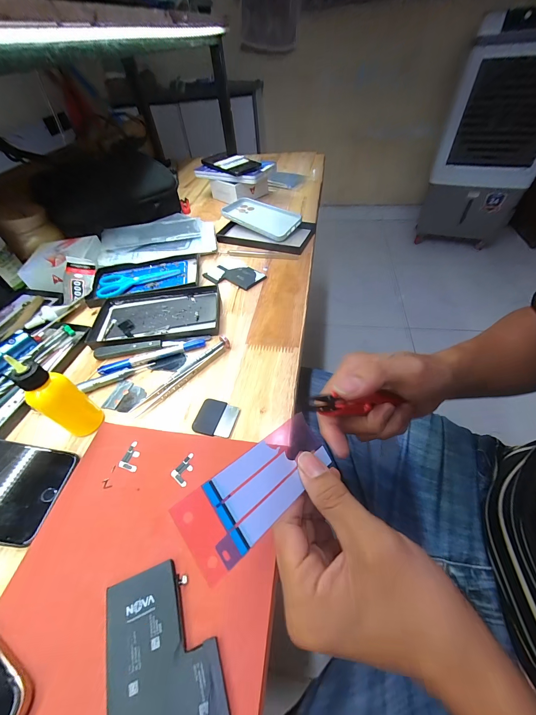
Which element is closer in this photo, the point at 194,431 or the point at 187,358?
the point at 194,431

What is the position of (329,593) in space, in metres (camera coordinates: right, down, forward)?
(0.030, 0.116, 0.135)

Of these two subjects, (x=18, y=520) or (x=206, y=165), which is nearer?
(x=18, y=520)

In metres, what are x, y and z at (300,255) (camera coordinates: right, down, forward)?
(0.058, -0.179, 0.483)

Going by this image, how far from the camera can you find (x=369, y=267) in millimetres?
1713

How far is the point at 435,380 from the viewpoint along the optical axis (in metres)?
0.208

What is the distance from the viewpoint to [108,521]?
22.6cm

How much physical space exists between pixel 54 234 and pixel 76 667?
579mm

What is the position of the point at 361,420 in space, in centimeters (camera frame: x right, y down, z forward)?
(7.8, 5.3, 23.0)

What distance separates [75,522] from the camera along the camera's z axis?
0.227 meters

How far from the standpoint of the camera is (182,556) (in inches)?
8.19

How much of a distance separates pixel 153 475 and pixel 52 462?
9.8 centimetres

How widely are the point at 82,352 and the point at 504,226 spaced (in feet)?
6.210

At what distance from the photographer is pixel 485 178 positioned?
1.210m

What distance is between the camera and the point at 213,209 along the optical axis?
0.627 meters

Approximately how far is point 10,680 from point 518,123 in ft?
5.762

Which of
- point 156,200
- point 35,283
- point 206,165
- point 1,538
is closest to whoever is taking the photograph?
point 1,538

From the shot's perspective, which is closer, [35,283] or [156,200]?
[35,283]

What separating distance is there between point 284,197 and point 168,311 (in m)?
0.443

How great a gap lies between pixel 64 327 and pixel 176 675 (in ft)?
1.261

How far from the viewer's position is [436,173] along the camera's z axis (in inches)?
50.55

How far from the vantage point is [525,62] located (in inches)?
34.03

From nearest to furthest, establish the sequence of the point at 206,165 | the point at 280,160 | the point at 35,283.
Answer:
the point at 35,283, the point at 206,165, the point at 280,160
